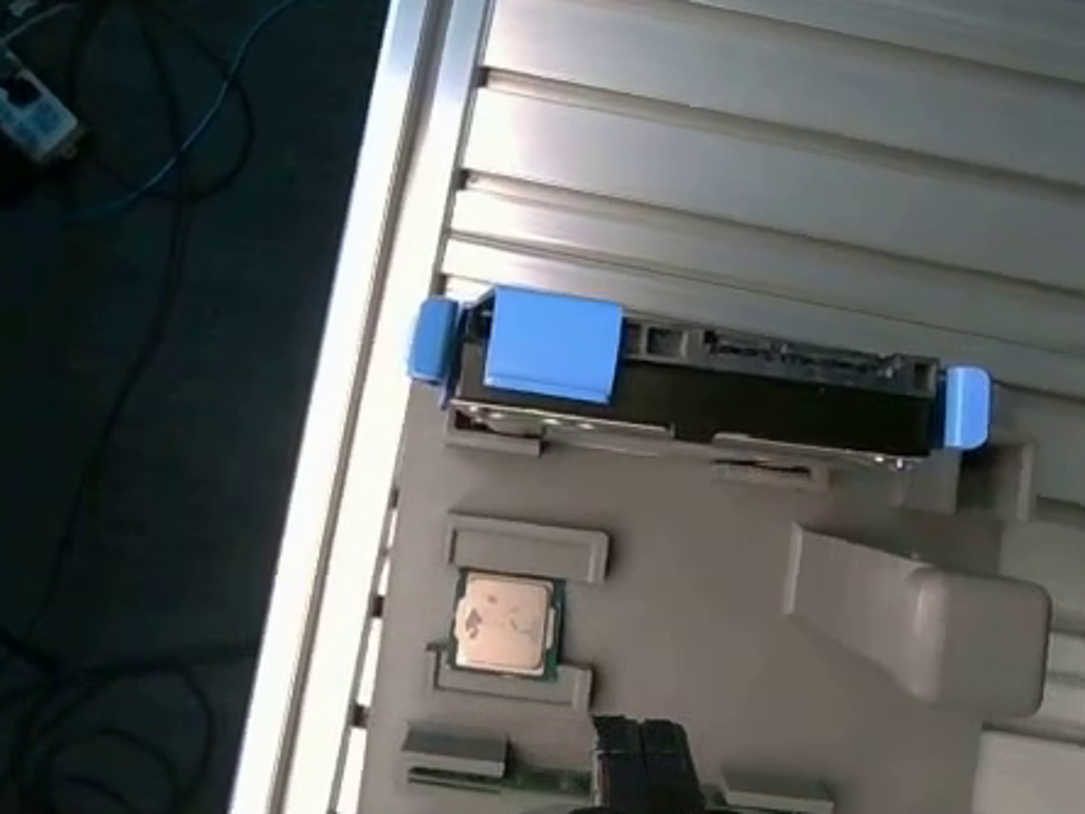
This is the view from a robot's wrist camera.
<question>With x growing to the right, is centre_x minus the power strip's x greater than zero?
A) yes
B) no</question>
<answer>A) yes</answer>
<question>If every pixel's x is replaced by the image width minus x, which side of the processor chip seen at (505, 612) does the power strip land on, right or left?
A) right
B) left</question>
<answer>A) right</answer>
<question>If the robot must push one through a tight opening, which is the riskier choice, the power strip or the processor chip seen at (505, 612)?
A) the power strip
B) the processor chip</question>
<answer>A) the power strip</answer>
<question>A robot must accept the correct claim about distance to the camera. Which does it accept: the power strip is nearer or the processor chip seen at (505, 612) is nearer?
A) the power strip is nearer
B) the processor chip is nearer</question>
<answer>B) the processor chip is nearer</answer>
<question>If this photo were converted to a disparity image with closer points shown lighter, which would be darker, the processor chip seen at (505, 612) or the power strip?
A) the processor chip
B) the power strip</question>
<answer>B) the power strip</answer>
